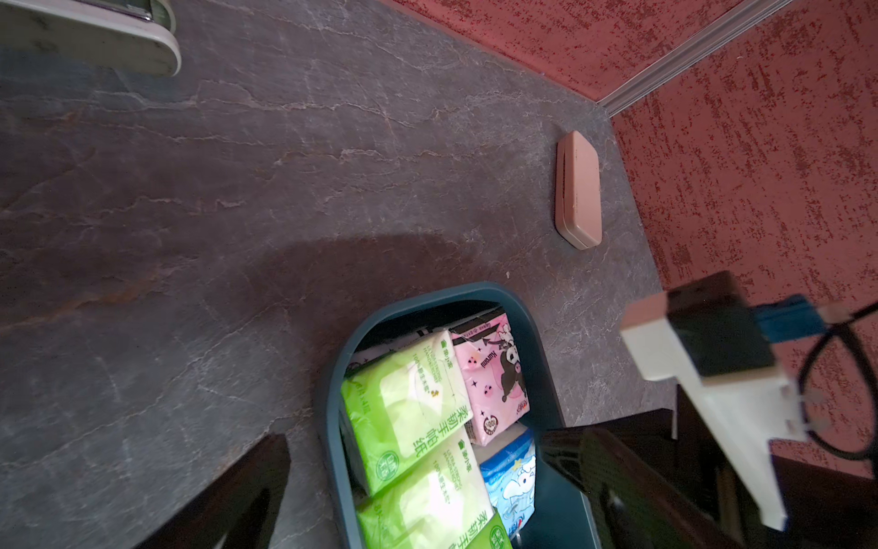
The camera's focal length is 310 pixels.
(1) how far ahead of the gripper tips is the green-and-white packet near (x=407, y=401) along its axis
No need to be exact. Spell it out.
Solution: five centimetres
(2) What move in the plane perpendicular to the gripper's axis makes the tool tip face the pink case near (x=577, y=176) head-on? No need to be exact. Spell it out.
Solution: twenty centimetres to the right, one centimetre up
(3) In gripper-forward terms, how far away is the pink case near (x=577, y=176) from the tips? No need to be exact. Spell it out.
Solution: thirty-seven centimetres
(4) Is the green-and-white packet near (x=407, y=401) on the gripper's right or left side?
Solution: left
